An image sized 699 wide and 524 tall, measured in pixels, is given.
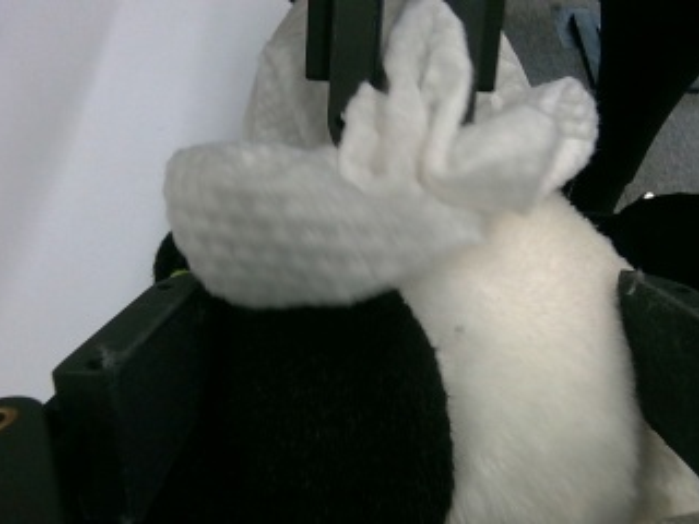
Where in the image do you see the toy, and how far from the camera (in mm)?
(531, 361), 81 mm

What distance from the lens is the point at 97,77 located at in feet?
1.00

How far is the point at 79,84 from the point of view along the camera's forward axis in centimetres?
30.1

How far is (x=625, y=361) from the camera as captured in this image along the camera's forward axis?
7.9cm

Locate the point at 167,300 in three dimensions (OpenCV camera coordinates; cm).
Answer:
(-3.0, 0.6, 7.9)

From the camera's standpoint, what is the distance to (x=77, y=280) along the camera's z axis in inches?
9.60

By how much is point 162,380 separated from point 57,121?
0.918 feet

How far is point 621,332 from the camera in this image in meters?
0.08

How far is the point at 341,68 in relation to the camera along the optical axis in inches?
3.36

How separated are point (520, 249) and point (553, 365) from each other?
0.03 meters

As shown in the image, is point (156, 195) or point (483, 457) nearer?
point (483, 457)

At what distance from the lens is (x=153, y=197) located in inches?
10.49

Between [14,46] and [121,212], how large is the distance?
15.5 centimetres

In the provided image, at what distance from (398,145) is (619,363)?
5.3 centimetres

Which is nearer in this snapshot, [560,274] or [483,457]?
[483,457]

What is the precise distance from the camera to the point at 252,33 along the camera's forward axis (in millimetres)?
317

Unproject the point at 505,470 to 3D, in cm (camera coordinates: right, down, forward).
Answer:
(2.2, 2.9, 6.5)

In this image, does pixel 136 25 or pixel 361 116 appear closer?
pixel 361 116

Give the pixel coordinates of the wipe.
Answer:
(346,219)
